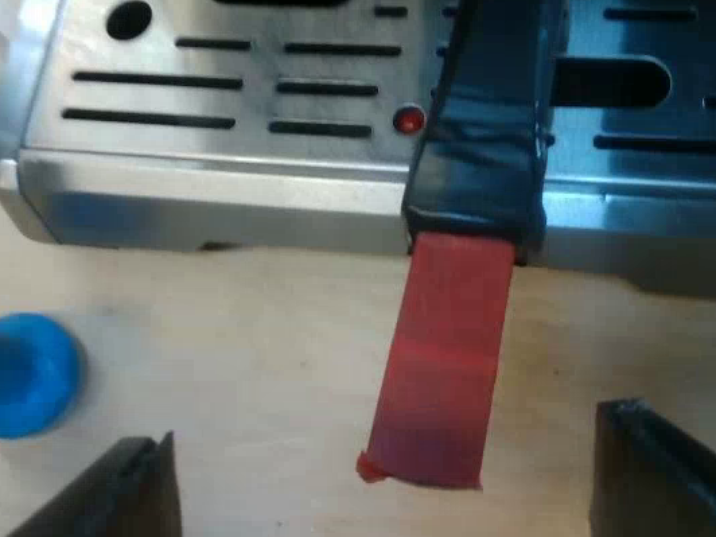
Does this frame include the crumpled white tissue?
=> no
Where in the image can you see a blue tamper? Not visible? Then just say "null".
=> (7,370)
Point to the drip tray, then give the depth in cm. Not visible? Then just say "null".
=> (260,131), 29 centimeters
